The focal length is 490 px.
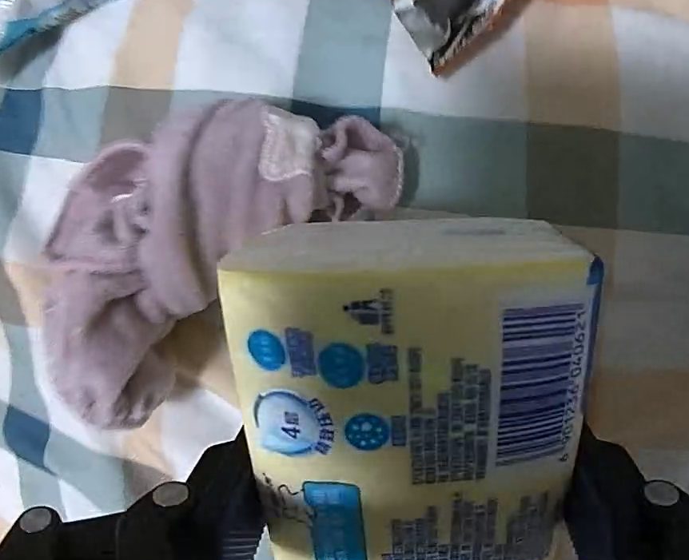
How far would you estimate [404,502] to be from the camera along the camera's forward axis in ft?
0.268

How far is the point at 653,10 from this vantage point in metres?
0.123

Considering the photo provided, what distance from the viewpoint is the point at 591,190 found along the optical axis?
0.442ft

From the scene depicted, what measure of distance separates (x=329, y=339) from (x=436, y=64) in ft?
0.324

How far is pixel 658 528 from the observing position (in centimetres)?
6.0

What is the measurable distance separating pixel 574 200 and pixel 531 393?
0.085 m

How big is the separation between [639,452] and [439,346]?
118 millimetres

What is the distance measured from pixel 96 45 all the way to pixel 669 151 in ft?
0.704

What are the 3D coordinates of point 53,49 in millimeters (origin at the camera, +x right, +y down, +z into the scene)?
(-130, -96, 168)

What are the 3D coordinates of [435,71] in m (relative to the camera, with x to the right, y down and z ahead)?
(0.027, -0.065, 0.142)

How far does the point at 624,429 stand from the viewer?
0.139 metres

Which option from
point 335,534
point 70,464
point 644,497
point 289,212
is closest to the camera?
point 644,497

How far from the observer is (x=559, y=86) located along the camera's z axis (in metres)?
0.134

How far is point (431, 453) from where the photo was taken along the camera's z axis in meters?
0.078

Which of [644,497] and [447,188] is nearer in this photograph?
[644,497]

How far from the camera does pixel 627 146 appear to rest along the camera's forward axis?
5.14 inches

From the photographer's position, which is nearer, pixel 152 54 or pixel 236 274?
pixel 236 274

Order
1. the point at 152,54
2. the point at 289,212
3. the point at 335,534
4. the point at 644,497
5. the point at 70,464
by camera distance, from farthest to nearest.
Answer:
the point at 70,464
the point at 152,54
the point at 289,212
the point at 335,534
the point at 644,497

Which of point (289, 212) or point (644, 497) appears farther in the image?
point (289, 212)

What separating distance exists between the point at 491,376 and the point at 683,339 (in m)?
0.104

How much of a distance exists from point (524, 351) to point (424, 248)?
0.024 metres

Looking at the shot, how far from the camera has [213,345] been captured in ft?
0.521

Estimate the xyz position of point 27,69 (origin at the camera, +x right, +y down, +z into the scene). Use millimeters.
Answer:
(-145, -90, 171)
